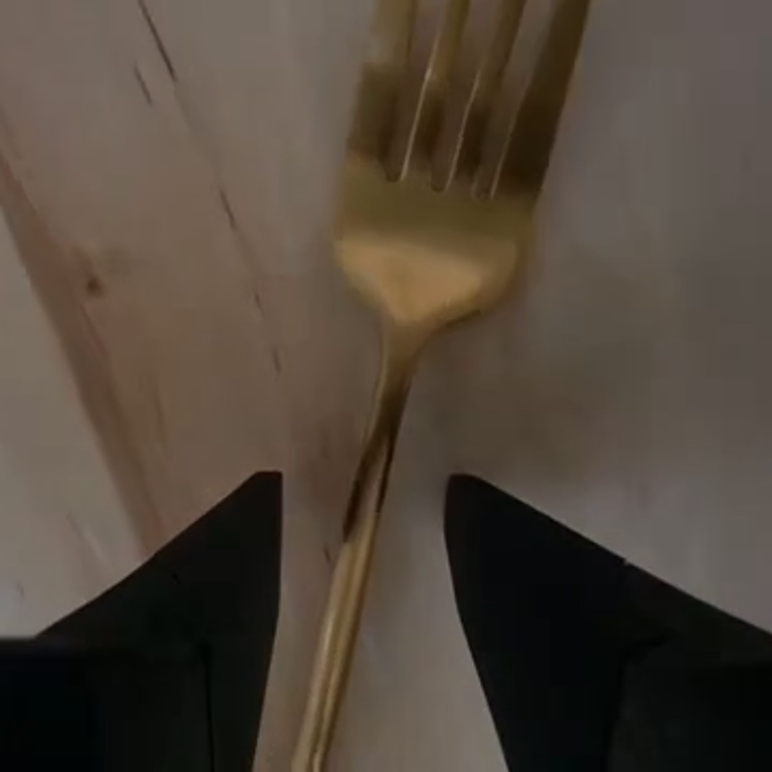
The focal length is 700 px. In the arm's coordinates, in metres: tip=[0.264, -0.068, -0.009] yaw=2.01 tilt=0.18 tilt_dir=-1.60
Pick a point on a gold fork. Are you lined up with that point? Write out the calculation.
Gold fork: at (472, 56)
Where the gripper would land: (379, 501)
Error right in the image ≈ 0.012 m
Error up in the image ≈ 0.066 m
Image right, in the arm's axes = (cos(yaw), sin(yaw)) = (cos(2.01), sin(2.01)) = (-0.425, 0.905)
Image up, in the arm's axes = (-sin(yaw), cos(yaw)) = (-0.905, -0.425)
Move = error right × image right + error up × image up = 0.012 × (-0.425, 0.905) + 0.066 × (-0.905, -0.425) = (-0.065, -0.017) m
New position = tip + move = (0.264, -0.068) + (-0.065, -0.017) = (0.199, -0.085) m
Length of the move = √((-0.065)² + (-0.017)²) = 0.067 m
Lined up (within 0.02 m)? 0.067 ≥ 0.02, so no
